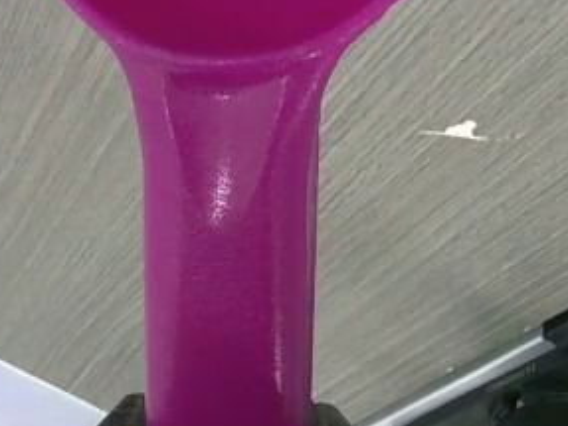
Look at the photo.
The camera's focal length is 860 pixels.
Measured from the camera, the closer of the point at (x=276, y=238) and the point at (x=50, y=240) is the point at (x=276, y=238).
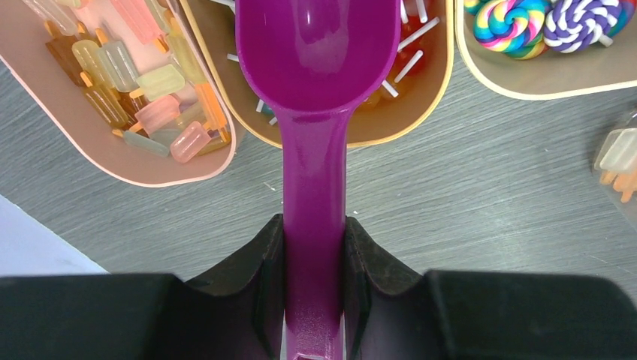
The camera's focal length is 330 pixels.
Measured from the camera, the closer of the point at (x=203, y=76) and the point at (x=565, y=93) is the point at (x=565, y=93).
